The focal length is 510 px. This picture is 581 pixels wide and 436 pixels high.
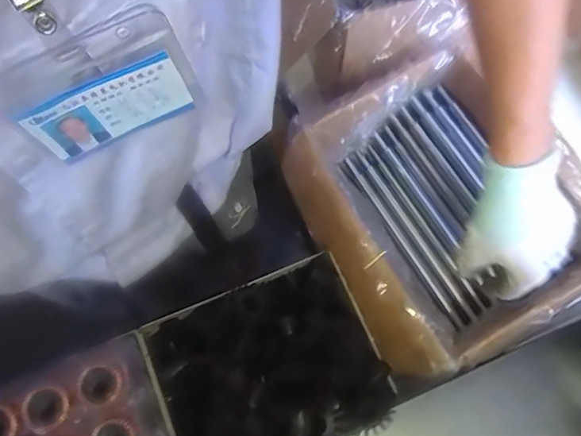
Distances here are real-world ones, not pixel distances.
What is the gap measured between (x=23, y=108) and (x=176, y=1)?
0.10 m

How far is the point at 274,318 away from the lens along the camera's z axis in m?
0.50

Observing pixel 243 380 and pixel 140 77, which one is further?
pixel 243 380

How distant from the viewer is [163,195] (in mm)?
423

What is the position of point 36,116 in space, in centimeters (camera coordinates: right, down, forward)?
(-13.5, -5.4, 27.3)

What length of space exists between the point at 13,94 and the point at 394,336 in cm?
38.1

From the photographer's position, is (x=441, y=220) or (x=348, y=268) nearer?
(x=348, y=268)

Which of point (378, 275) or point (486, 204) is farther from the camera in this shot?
point (378, 275)

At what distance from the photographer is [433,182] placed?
596 millimetres

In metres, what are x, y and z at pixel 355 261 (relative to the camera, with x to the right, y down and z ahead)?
(0.064, 0.043, 0.512)

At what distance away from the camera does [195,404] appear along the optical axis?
1.514ft

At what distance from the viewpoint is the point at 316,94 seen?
0.67 m

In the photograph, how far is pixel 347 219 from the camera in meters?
0.51

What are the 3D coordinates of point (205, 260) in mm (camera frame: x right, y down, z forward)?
(-150, 76, 908)

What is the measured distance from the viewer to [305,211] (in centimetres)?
57.2

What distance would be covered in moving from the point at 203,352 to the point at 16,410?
0.16 metres

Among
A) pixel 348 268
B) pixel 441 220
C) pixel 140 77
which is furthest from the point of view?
pixel 441 220

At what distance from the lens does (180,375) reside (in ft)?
1.59

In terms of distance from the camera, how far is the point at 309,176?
1.777ft

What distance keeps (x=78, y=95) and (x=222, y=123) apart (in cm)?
17.3

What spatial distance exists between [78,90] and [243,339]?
11.53 inches

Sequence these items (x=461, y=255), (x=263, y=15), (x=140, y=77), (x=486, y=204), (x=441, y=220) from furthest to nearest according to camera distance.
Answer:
(x=441, y=220), (x=461, y=255), (x=486, y=204), (x=263, y=15), (x=140, y=77)

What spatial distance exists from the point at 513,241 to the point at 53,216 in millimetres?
345
